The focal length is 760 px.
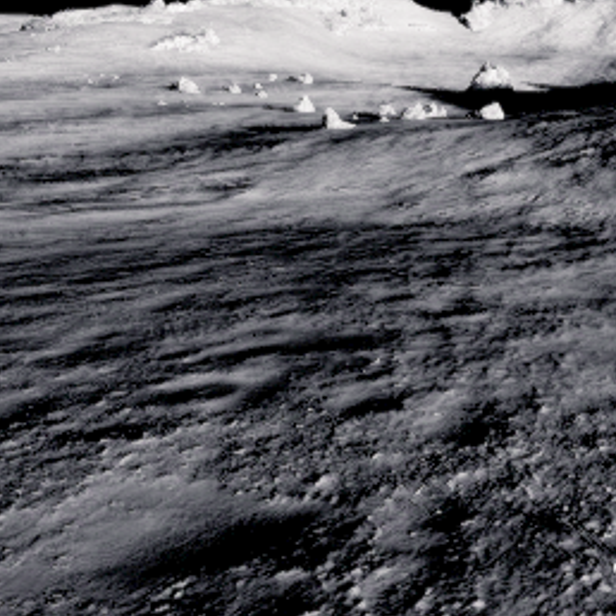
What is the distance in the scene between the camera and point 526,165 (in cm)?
2440

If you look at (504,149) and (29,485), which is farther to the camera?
(504,149)

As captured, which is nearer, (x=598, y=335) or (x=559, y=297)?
(x=598, y=335)

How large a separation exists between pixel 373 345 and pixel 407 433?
8.09 ft

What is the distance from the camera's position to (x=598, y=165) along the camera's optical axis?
76.5 feet

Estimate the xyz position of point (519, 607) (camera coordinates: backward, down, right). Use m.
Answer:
(-4.59, 1.61, 1.20)

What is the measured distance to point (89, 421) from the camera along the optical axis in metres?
7.52

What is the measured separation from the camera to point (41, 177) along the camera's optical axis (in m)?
29.0

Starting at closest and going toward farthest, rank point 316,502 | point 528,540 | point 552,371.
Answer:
point 528,540 → point 316,502 → point 552,371

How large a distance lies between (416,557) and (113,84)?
264 feet

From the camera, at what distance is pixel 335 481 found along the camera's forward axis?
20.2 feet

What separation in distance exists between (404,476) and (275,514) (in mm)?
1024

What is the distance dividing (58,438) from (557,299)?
7048 mm

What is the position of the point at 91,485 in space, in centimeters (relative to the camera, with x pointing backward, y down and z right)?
(-634, 119, -149)

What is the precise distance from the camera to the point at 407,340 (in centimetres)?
942

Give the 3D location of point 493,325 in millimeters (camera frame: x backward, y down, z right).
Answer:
(-9902, 211, 2401)

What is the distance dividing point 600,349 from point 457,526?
13.8ft

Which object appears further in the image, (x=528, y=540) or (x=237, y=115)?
(x=237, y=115)

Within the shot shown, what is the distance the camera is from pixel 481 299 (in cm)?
1129

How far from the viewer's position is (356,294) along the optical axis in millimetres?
11681

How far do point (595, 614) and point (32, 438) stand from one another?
4.76 meters

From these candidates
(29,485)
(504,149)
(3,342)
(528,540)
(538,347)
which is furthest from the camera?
(504,149)

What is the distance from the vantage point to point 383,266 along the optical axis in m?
13.7
